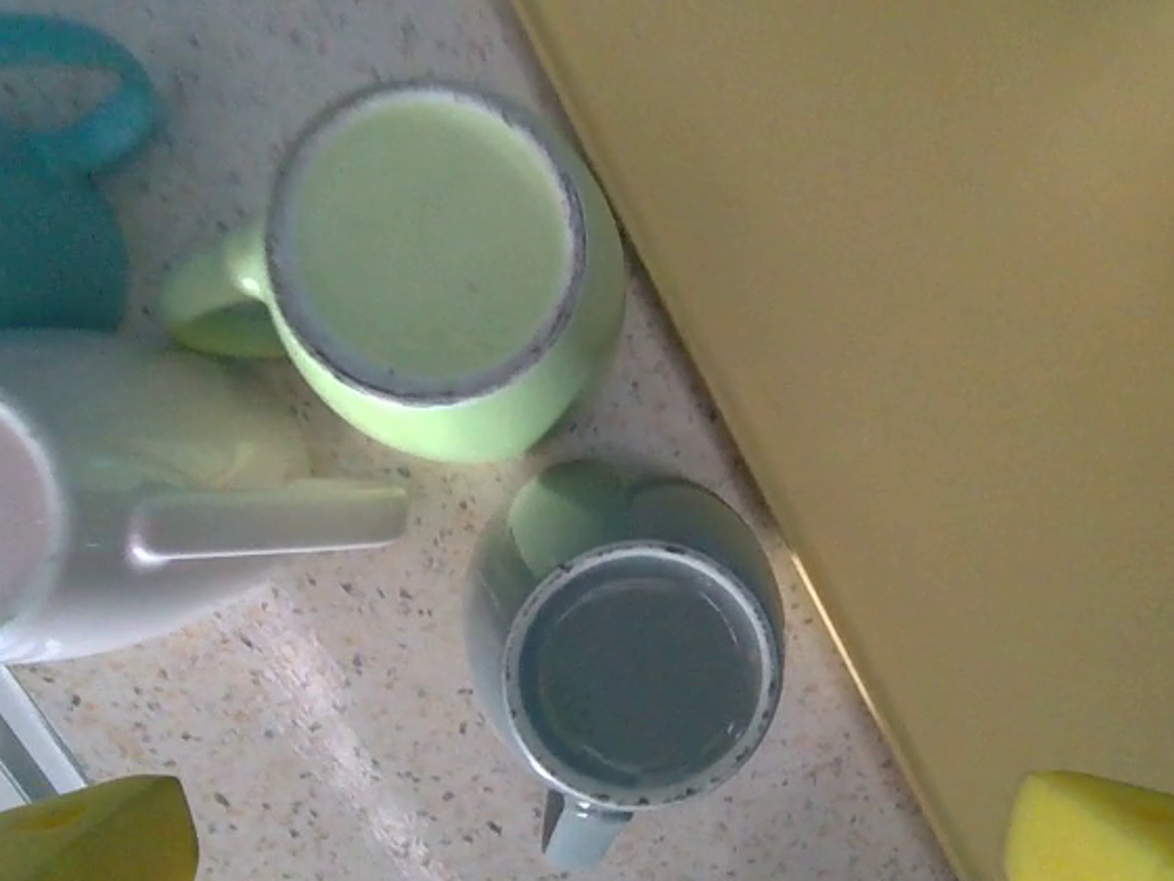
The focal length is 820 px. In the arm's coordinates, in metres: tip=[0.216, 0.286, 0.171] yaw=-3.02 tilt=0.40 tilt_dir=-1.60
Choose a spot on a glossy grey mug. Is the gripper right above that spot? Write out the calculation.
Glossy grey mug: at (641, 670)
Going straight down, the gripper lands at: (574, 676)
Offset right in the picture ~ 0.012 m
Offset up in the picture ~ 0.001 m
Picture right, in the arm's axes = (cos(yaw), sin(yaw)) = (cos(-3.02), sin(-3.02)) = (-0.993, -0.121)
Picture up, in the arm's axes = (-sin(yaw), cos(yaw)) = (0.121, -0.993)
Move = offset right * picture right + offset up * picture up = 0.012 * (-0.993, -0.121) + 0.001 * (0.121, -0.993) = (-0.012, -0.002) m
Target = tip + move = (0.216, 0.286) + (-0.012, -0.002) = (0.204, 0.284) m
Distance to move = sqrt((-0.012)**2 + (-0.002)**2) = 0.012 m
Lined up (within 0.02 m)? 0.012 < 0.02, so yes
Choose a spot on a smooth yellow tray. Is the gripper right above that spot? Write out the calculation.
Smooth yellow tray: at (959, 314)
Going straight down, the gripper lands at: (574, 676)
Offset right in the picture ~ 0.122 m
Offset up in the picture ~ 0.083 m
Picture right, in the arm's axes = (cos(yaw), sin(yaw)) = (cos(-3.02), sin(-3.02)) = (-0.993, -0.121)
Picture up, in the arm's axes = (-sin(yaw), cos(yaw)) = (0.121, -0.993)
Move = offset right * picture right + offset up * picture up = 0.122 * (-0.993, -0.121) + 0.083 * (0.121, -0.993) = (-0.111, -0.097) m
Target = tip + move = (0.216, 0.286) + (-0.111, -0.097) = (0.105, 0.189) m
Distance to move = sqrt((-0.111)**2 + (-0.097)**2) = 0.147 m
Lined up (within 0.02 m)? 0.147 >= 0.02, so no
